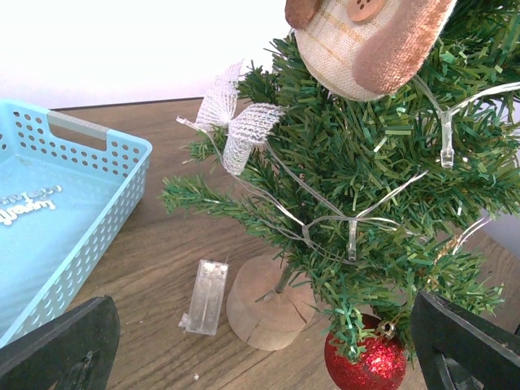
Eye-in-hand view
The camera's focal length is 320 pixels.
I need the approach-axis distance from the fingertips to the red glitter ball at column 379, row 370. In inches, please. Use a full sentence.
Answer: Only counting the approach direction, the red glitter ball at column 379, row 370 is forward of the fingertip plane by 1.8 inches.
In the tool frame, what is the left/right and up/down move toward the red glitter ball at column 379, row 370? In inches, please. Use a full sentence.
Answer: For a straight-on approach to the red glitter ball at column 379, row 370, shift the end effector 2.5 inches right and 3.5 inches down.
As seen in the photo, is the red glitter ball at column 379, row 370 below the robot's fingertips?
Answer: Yes.
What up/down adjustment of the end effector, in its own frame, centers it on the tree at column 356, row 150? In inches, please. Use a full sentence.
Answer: In the tool frame, the up-or-down offset from the tool line to the tree at column 356, row 150 is 0.9 inches up.
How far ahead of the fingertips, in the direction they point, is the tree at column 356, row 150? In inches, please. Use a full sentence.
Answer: Ignoring sideways offset, the tree at column 356, row 150 is ahead of the fingertips along the gripper's axis by 3.5 inches.
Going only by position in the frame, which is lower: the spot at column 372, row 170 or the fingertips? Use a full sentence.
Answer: The fingertips are lower in the frame.
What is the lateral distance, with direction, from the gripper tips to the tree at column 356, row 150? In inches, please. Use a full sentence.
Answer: The arm's lateral step to align the jaws with the tree at column 356, row 150 is 1.9 inches right.
